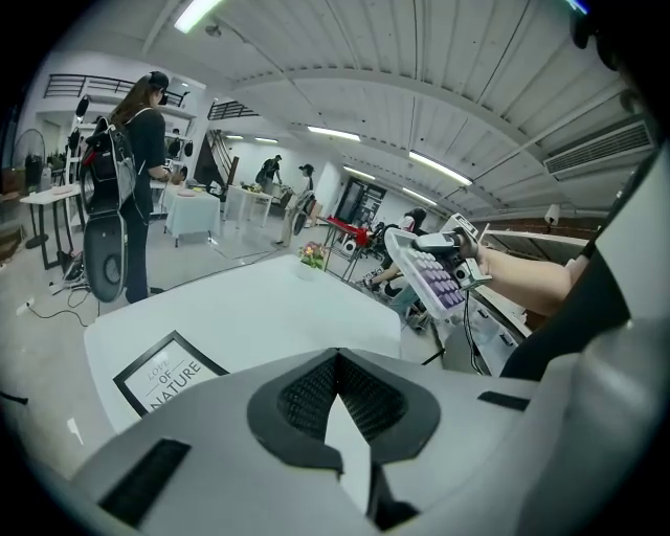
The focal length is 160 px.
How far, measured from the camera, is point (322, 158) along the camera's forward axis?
4.246 metres

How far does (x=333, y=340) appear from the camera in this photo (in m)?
0.419

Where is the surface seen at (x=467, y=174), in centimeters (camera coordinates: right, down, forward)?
(281.7, -205.7, 247.1)

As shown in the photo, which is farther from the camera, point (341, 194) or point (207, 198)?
point (341, 194)

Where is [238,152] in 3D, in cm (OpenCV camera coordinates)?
(-363.1, -442.5, 453.0)

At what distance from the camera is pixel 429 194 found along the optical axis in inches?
165.56

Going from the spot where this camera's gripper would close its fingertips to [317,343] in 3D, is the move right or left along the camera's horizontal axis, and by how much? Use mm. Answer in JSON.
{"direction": "left", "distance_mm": 54}

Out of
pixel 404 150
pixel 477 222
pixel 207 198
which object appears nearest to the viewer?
pixel 207 198

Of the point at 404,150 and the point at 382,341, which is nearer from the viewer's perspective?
the point at 382,341

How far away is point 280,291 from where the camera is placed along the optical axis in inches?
20.12

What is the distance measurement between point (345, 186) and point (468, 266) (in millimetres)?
5094

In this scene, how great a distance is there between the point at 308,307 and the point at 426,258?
38.8 centimetres

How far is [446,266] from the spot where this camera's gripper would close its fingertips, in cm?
25.8

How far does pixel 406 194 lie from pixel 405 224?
267.9 cm

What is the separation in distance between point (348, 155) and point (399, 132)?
2.245 m

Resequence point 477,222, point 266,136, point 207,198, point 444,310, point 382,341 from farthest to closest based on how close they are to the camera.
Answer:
point 266,136 > point 477,222 > point 207,198 > point 382,341 > point 444,310

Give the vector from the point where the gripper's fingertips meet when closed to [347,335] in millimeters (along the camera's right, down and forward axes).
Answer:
(28, 146, 350)

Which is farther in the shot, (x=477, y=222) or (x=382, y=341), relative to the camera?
(x=477, y=222)

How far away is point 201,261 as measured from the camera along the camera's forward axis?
1.606 meters

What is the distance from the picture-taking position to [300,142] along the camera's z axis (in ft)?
13.658

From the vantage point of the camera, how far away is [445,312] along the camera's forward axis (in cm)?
16.5

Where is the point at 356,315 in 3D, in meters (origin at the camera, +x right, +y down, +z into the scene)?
(0.078, 0.168, 0.568)

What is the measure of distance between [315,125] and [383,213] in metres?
3.132

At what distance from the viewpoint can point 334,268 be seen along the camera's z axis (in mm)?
2951

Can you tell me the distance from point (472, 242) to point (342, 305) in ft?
1.512

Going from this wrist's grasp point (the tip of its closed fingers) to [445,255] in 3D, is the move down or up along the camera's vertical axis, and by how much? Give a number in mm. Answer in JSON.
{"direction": "up", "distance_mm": 81}

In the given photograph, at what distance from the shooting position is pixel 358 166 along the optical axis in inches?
172.62
